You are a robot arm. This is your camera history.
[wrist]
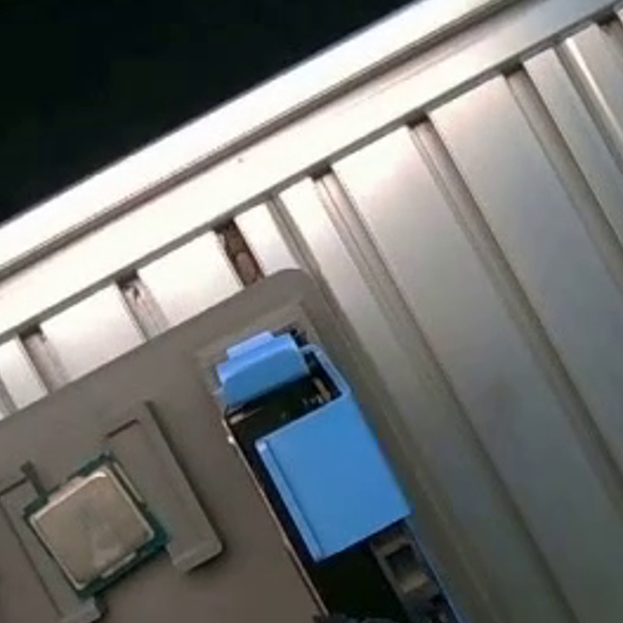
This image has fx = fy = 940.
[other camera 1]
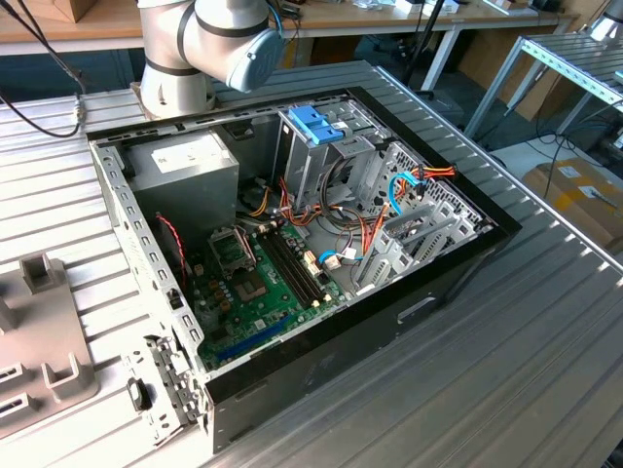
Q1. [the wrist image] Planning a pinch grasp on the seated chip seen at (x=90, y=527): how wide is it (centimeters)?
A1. I'd estimate 3.5 centimeters.

